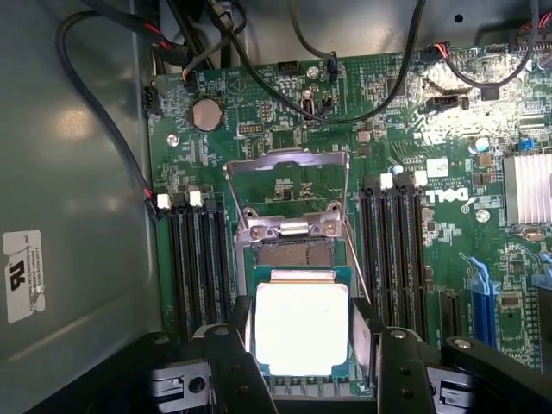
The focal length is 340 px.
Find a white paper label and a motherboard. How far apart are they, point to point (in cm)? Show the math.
White paper label: pixel (23, 274), depth ≈ 11.7 cm
Motherboard: pixel (259, 130), depth ≈ 22.0 cm
Offset across the image ≈ 10.7 cm
Depth offset = 22.0 - 11.7 = 10.3 cm
Distance = √(offset across the image² + depth offset²) = √(10.7² + 10.3²) = 14.9 cm
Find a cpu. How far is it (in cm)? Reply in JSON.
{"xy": [303, 327], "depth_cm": 14.2}
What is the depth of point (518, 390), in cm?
8.0
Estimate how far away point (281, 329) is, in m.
0.142
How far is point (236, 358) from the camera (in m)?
0.092
